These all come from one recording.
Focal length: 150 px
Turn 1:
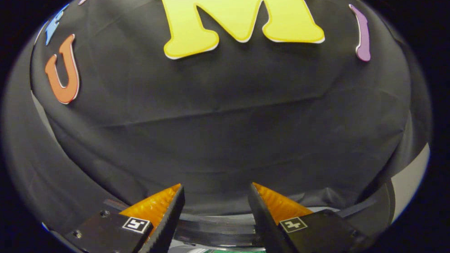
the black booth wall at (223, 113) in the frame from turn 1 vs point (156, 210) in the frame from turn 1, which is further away the black booth wall at (223, 113) in the frame from turn 1
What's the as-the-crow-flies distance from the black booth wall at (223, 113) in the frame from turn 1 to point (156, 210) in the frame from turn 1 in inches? about 12.6 inches
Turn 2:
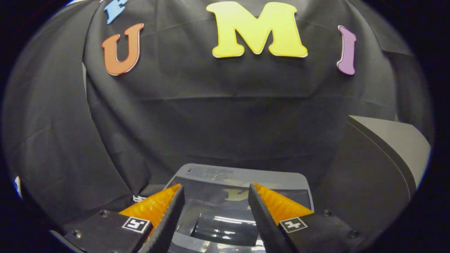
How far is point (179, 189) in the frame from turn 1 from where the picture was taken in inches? about 5.2 inches
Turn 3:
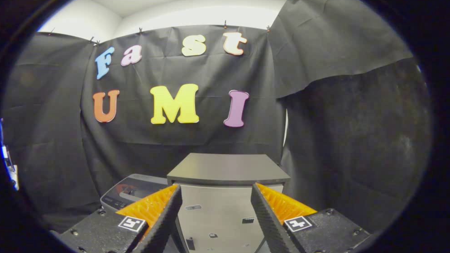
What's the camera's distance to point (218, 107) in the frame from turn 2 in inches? about 22.1 inches
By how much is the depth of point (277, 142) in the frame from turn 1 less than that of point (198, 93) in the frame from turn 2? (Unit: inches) 4.5 inches
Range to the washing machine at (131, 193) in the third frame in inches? about 22.0 inches
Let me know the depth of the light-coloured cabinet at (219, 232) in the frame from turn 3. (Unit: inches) about 16.6 inches
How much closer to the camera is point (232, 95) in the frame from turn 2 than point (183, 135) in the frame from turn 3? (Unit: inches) 18.4 inches
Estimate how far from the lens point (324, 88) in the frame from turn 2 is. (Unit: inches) about 18.5 inches
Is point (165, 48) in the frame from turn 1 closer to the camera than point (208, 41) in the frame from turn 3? yes
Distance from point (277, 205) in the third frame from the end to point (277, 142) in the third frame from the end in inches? about 14.1 inches
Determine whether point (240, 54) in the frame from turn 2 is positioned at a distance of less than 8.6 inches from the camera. no
